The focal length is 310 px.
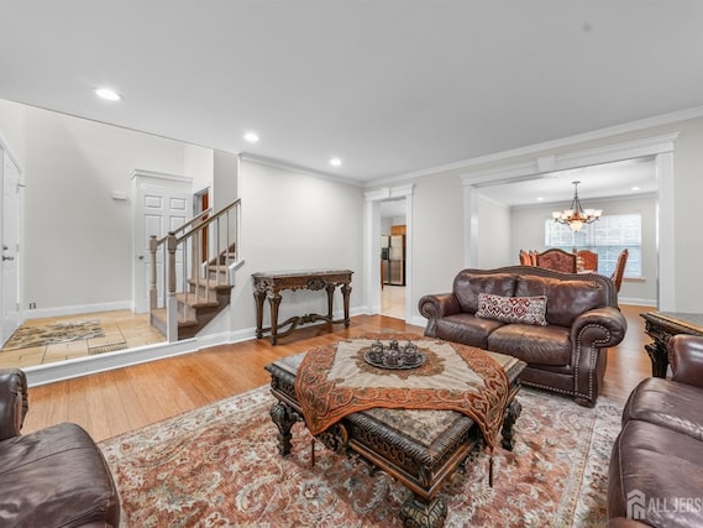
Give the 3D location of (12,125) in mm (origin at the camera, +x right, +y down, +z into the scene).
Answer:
(-4079, -1672, 3883)

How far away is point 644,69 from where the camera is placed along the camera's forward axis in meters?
2.07

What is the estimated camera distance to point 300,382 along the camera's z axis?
58.8 inches

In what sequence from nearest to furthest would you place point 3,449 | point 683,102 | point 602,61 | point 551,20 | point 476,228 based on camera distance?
point 3,449, point 551,20, point 602,61, point 683,102, point 476,228

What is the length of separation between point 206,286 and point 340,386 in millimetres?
2920

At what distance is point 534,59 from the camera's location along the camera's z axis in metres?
1.99

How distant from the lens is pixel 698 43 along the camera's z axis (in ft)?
5.95

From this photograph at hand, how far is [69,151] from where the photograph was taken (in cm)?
503

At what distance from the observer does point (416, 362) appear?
1.60m

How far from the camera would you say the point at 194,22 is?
1756 millimetres

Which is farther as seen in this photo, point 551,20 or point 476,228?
point 476,228

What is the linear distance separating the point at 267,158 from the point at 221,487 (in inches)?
143

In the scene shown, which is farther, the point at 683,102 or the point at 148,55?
the point at 683,102

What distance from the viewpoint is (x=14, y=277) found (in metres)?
3.95

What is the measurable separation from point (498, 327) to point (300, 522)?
7.12 ft

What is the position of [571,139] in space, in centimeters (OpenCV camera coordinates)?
(239, -135, 326)

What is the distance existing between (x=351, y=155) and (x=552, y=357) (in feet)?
10.2

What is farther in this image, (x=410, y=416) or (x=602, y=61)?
(x=602, y=61)

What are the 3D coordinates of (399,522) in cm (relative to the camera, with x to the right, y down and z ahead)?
(20, 107, 127)

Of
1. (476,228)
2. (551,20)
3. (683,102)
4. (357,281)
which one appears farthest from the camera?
(357,281)

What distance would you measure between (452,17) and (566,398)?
2.68 metres

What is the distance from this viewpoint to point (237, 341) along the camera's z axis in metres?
3.93

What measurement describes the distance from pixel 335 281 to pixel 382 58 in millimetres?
2966
